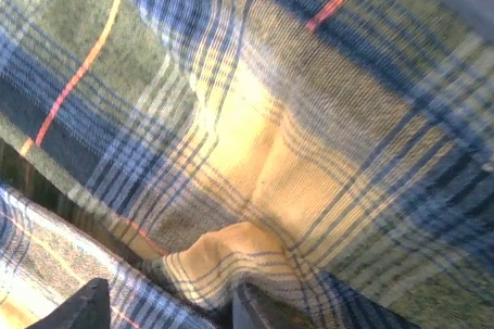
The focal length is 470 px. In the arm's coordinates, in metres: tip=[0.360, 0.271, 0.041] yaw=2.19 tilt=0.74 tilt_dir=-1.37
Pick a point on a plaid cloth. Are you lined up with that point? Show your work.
Plaid cloth: at (264, 122)
Going straight down, the gripper lands at: (170, 288)
Gap right in the picture: about 0.022 m
Gap up in the picture: about 0.058 m
Picture right, in the arm's axes = (cos(yaw), sin(yaw)) = (cos(2.19), sin(2.19)) = (-0.580, 0.814)
Picture up, in the arm's axes = (-sin(yaw), cos(yaw)) = (-0.814, -0.580)
Move = gap right * picture right + gap up * picture up = 0.022 * (-0.580, 0.814) + 0.058 * (-0.814, -0.580) = (-0.060, -0.016) m
Target = tip + move = (0.360, 0.271) + (-0.060, -0.016) = (0.300, 0.255) m
Length of the move = sqrt((-0.060)^2 + (-0.016)^2) = 0.062 m
Lined up (within 0.02 m)? 0.062 >= 0.02, so no
